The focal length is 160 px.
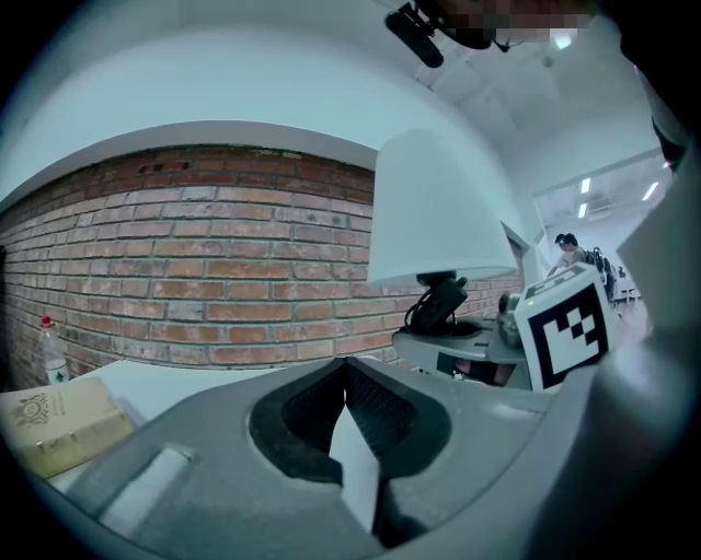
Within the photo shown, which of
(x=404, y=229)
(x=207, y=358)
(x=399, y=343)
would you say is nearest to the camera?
(x=404, y=229)

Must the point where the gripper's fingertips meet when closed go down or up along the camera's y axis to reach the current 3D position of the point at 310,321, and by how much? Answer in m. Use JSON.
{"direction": "down", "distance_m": 0.074}

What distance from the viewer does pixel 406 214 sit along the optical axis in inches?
5.04

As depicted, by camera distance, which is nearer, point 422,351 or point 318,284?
point 422,351

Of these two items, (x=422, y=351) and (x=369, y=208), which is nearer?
(x=422, y=351)

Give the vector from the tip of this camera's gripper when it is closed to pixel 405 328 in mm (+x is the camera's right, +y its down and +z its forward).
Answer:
(57, 4, 69)

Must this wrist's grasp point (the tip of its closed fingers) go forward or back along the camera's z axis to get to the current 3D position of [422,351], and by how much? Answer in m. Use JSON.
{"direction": "forward", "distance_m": 0.027}

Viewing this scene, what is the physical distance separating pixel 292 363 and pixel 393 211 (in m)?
0.475

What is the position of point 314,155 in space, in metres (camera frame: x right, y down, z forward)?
(-0.130, -0.468, 0.539)

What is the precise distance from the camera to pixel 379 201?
156 mm

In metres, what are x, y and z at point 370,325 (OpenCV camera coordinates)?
(0.074, 0.163, 0.554)

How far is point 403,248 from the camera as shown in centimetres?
12.5

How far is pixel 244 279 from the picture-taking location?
0.413 m

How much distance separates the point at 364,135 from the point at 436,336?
64.9 cm

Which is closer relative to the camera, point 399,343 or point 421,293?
point 399,343

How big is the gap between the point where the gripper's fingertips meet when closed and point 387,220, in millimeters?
113

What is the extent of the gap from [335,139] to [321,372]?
606mm

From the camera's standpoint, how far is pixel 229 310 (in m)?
0.386

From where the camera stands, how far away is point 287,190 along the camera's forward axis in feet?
1.604

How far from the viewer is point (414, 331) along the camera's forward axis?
16.5cm

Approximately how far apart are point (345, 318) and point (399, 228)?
0.428 meters

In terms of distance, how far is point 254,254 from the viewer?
43.1 centimetres

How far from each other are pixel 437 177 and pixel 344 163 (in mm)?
611

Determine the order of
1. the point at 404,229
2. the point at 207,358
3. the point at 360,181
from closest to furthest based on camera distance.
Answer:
the point at 404,229
the point at 207,358
the point at 360,181

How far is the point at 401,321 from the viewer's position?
2.000ft

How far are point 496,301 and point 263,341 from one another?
150.8 cm

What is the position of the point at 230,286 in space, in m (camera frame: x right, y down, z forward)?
(-0.323, 0.021, 0.395)
